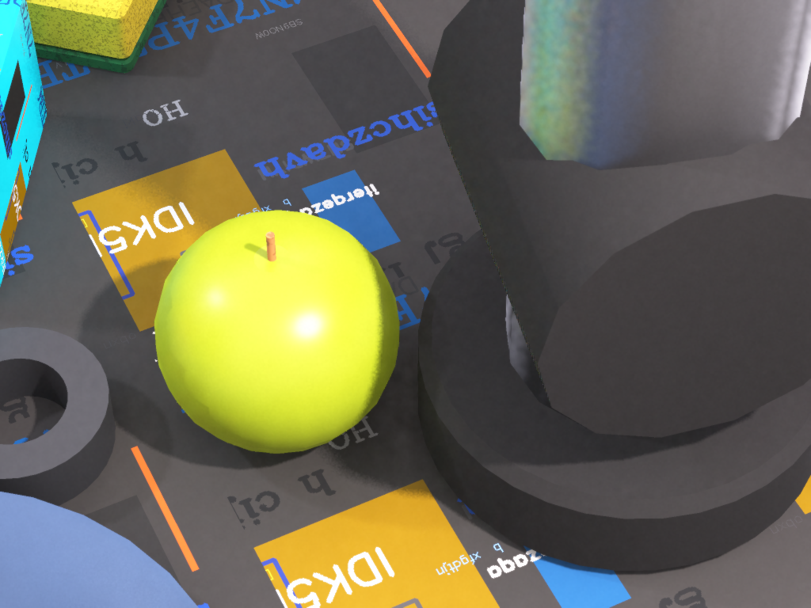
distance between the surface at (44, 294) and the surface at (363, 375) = 13.0 cm.
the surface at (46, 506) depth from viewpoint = 61.5 cm.
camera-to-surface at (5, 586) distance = 61.0 cm.
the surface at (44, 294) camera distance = 69.3 cm.
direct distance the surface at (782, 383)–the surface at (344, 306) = 12.4 cm.
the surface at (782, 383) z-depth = 58.4 cm.
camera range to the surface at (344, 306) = 61.2 cm.
